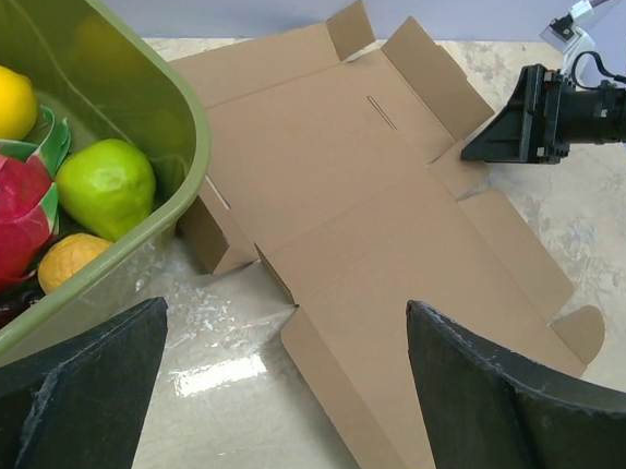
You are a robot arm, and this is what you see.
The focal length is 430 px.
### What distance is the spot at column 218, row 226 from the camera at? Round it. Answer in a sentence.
Along the camera's viewing axis, the spot at column 218, row 226 is 32 cm out.

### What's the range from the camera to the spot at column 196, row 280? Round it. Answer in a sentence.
The spot at column 196, row 280 sits 39 cm from the camera.

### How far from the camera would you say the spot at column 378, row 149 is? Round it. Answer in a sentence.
The distance between the lens and the spot at column 378, row 149 is 53 cm.

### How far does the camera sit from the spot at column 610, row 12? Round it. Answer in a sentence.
The camera depth at the spot at column 610, row 12 is 76 cm.

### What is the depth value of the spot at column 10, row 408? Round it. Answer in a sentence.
The camera depth at the spot at column 10, row 408 is 7 cm.

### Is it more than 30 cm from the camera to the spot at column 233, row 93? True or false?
true

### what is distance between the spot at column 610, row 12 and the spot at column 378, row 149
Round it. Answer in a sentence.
The actual distance between the spot at column 610, row 12 and the spot at column 378, row 149 is close to 58 cm.

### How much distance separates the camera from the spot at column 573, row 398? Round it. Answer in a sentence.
The spot at column 573, row 398 is at a depth of 7 cm.

